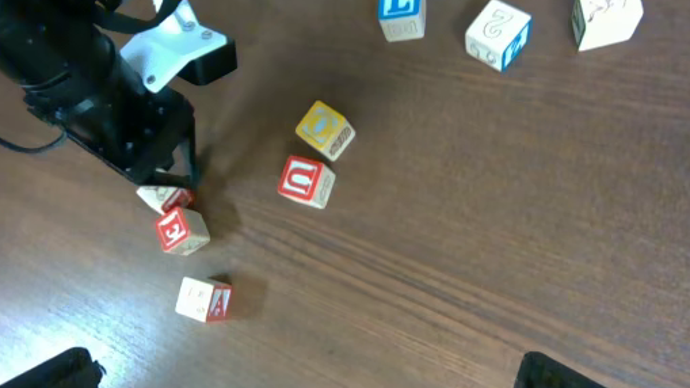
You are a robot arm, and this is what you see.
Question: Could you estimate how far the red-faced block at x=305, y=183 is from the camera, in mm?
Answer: The z-distance from the camera to the red-faced block at x=305, y=183 is 330 millimetres.

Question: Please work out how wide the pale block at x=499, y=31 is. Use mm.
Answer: Edge to edge, the pale block at x=499, y=31 spans 38 millimetres.

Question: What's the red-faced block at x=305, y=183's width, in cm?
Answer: A gripper closing on the red-faced block at x=305, y=183 needs an opening of about 3.9 centimetres.

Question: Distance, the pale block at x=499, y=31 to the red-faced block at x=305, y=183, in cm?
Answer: A straight line from the pale block at x=499, y=31 to the red-faced block at x=305, y=183 would be 16.9 centimetres long.

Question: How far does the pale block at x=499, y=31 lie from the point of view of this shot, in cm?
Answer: Looking through the camera, the pale block at x=499, y=31 is about 29.7 centimetres away.

